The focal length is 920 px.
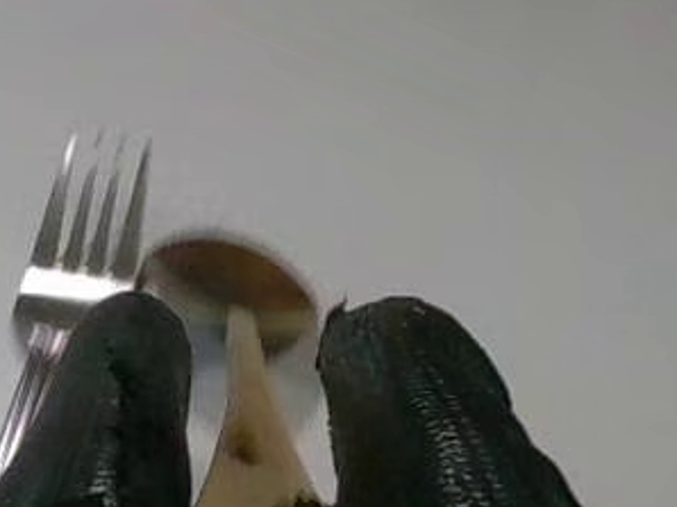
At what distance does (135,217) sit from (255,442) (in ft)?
0.41

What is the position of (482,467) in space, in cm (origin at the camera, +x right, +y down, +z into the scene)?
(1.1, 1.6, 7.1)

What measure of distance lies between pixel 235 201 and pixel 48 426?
0.17 m

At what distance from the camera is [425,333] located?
0.09 meters

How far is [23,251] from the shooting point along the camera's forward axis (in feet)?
0.67

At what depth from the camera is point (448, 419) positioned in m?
0.08

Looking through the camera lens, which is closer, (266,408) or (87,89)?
(266,408)

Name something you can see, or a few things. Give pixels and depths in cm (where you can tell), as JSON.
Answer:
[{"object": "fork", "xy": [69, 255], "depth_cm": 20.1}, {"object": "spoon", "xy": [230, 317]}]

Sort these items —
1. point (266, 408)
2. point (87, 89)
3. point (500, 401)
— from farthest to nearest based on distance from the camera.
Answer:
point (87, 89), point (266, 408), point (500, 401)

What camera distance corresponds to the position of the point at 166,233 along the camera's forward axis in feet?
0.73

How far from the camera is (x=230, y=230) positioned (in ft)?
0.76

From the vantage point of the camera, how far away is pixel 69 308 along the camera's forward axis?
0.19 meters

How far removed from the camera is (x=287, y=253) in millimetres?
231

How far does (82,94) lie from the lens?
0.27 m

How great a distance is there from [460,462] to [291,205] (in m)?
0.18

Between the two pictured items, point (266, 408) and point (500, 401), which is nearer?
point (500, 401)

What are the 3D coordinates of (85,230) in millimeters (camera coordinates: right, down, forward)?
(-59, -5, 209)

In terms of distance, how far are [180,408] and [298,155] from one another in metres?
0.19
